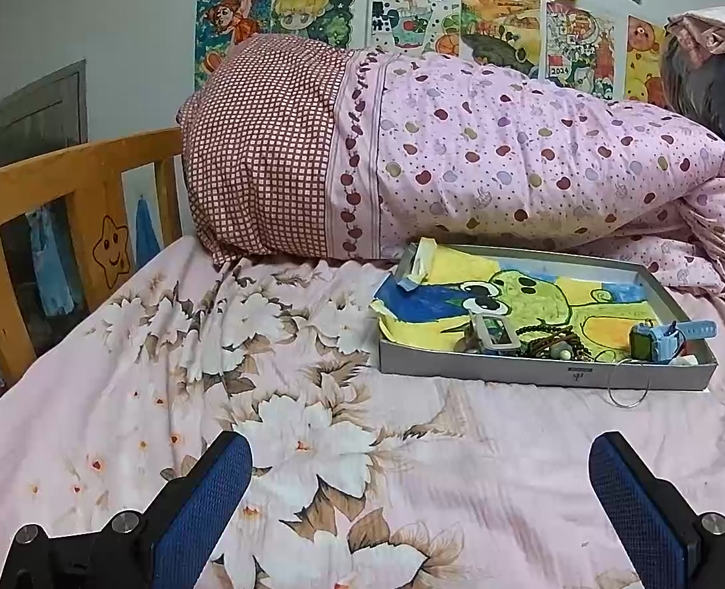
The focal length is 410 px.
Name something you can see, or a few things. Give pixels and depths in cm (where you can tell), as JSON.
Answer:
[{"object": "rolled pink quilt", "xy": [480, 165], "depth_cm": 49.3}, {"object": "grey watch", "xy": [496, 331], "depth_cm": 36.9}, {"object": "thin silver ring bangle", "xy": [630, 390]}, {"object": "shallow grey box", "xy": [547, 370], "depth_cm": 32.5}, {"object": "blue watch", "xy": [669, 335], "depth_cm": 31.0}]

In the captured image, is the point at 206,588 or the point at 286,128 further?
the point at 286,128

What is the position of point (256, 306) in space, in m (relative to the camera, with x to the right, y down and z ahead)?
(-0.129, 0.013, 0.480)

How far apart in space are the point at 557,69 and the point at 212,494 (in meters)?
1.38

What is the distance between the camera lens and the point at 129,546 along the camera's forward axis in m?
0.06

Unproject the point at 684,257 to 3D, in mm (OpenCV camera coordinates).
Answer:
(493, -68, 482)

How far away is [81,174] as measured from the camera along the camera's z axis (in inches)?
16.15

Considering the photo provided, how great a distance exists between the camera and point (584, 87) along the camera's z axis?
105.5cm

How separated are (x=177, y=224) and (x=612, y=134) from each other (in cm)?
73.5

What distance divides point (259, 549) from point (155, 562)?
0.17m

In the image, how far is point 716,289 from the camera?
43.4 centimetres

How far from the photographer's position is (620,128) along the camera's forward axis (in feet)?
1.52

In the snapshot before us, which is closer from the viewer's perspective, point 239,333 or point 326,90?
point 239,333

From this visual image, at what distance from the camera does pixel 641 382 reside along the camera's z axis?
1.011ft

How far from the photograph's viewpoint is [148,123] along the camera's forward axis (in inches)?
44.78

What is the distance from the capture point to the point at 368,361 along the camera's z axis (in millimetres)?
385

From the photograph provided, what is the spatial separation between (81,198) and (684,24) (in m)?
1.09

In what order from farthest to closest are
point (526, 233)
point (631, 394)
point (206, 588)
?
point (526, 233)
point (631, 394)
point (206, 588)
